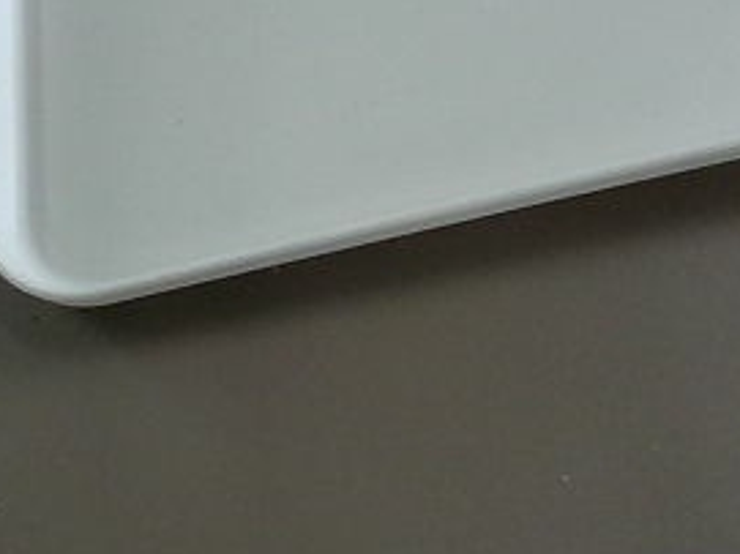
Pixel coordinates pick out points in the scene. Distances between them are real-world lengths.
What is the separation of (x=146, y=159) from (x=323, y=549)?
0.116 m

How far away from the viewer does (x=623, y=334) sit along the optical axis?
0.282 metres

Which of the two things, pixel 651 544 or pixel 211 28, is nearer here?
pixel 651 544

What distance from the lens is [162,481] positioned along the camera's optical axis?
29.3 cm

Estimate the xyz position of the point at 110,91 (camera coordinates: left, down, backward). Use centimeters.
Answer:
(7.1, -5.1, -34.2)

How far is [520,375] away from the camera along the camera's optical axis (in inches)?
11.19

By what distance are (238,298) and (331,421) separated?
4.1 cm

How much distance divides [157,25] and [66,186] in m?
0.052

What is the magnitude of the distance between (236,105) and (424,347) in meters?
0.087

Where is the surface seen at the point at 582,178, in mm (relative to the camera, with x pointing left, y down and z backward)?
(-47, -22, -289)

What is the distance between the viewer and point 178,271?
30.3 cm

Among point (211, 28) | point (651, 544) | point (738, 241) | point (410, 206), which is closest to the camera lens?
point (651, 544)

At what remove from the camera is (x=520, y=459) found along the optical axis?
0.276 m

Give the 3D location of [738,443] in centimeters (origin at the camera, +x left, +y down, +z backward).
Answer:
(-7.6, 3.4, -26.8)

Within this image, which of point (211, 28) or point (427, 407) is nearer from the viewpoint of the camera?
point (427, 407)

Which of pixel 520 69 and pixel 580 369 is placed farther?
pixel 520 69

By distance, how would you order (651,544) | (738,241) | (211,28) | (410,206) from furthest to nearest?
(211,28), (410,206), (738,241), (651,544)

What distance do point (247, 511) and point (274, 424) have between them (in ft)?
0.070

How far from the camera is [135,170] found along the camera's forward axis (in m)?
0.330

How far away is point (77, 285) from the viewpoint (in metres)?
0.314

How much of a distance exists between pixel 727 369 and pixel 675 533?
3.7cm

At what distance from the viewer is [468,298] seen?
294 mm

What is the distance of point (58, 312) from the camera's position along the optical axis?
1.045 ft
